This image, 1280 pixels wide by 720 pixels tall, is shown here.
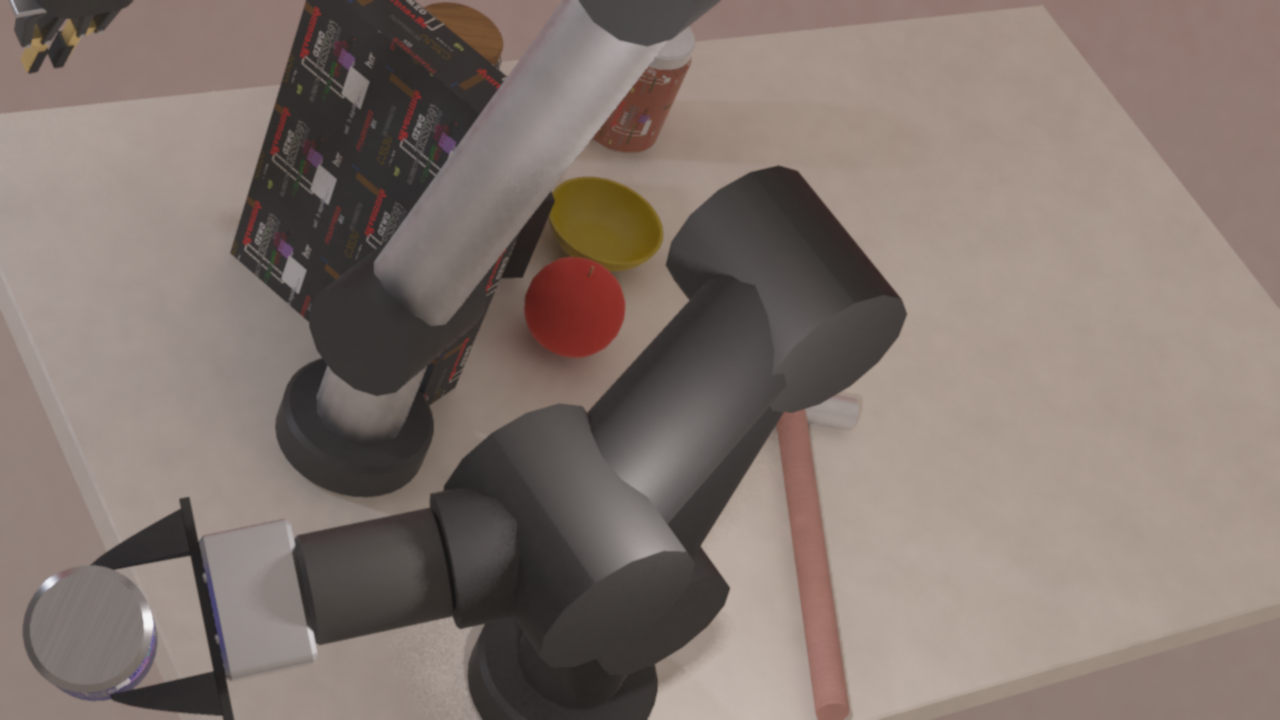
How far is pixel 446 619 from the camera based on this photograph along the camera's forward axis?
180.5cm

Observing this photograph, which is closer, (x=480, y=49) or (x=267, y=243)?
(x=267, y=243)

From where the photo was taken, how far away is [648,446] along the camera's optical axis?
141.0 centimetres

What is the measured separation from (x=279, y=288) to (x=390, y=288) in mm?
249

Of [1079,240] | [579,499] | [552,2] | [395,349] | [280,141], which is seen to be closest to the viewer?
[579,499]

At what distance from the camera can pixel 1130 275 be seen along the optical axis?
7.618ft

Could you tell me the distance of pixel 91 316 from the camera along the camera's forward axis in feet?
6.188

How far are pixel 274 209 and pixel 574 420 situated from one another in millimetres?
577

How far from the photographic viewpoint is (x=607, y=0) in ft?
4.869

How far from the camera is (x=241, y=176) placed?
6.677 feet

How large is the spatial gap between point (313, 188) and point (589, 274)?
0.233 meters

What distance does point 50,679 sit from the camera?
4.278 feet

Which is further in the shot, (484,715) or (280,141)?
(280,141)

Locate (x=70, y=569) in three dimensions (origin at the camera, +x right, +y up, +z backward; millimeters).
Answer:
(-296, -109, -1315)

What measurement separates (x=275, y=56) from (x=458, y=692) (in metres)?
1.906

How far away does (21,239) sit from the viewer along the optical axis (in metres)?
1.915

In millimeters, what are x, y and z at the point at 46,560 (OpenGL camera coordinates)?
(-664, -224, -2835)
